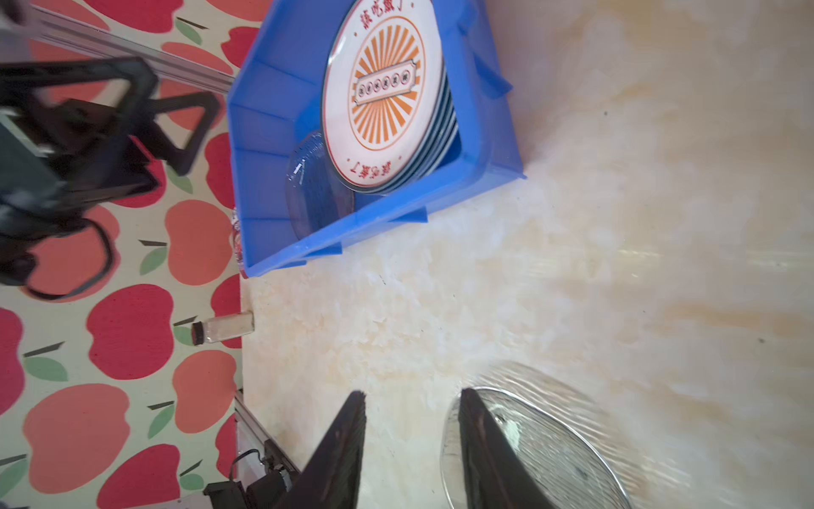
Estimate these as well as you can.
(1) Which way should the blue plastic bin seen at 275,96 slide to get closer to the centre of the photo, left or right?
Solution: right
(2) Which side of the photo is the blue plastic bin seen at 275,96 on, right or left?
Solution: left
